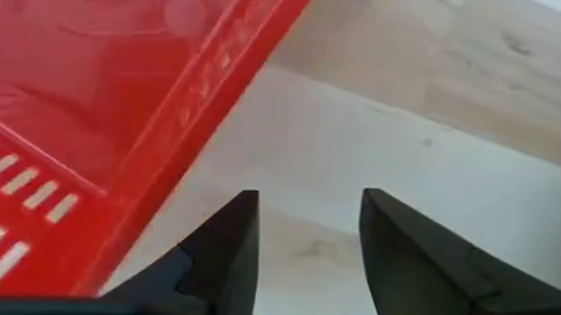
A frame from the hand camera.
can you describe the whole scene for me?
the view looks down on a light wooden surface with visible planks and a few knots. part of a shiny red plastic basket with slots fills the left side. a pair of dark gripper fingers is open at the bottom, with nothing between them.
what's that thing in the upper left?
a red plastic basket
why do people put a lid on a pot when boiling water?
it traps heat so the water boils faster.
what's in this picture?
a red plastic basket sits on a pale wooden surface, with two dark gripper fingers reaching in from the bottom.
How far away from the viewer does the spot at [529, 216] sit? Answer in a sentence.
The camera is 0.152 m from the spot at [529, 216].
